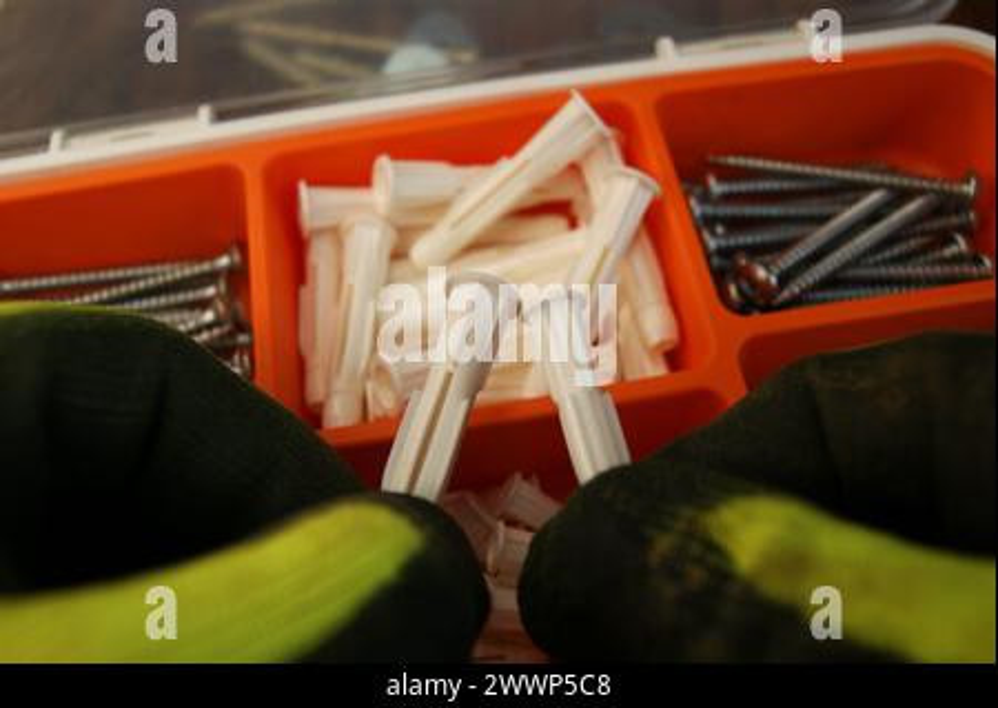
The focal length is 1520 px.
When the white plastic wall plug at (449, 393) and the silver screw at (801, 229) are compared by distance to the camera, the closer is the white plastic wall plug.
Judging from the image, the screw thread at (852, 176) is about 38 mm long.
The maximum extent of the silver screw at (801, 229) is roughly 39 mm.
